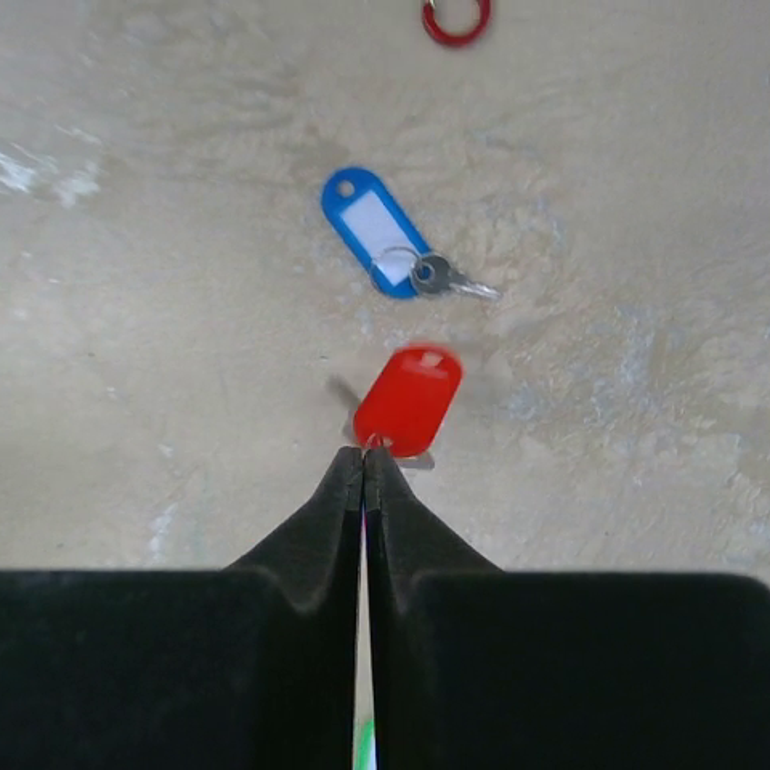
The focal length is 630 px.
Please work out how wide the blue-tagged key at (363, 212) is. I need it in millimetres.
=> Around 22 mm across.
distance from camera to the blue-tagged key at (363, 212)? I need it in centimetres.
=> Estimated at 21.0 cm.
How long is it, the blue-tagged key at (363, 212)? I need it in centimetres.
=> I'd guess 4.2 cm.
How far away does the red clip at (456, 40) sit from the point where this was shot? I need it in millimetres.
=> It's 205 mm away.
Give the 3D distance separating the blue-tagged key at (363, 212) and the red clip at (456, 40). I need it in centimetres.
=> About 6.3 cm, straight-line.
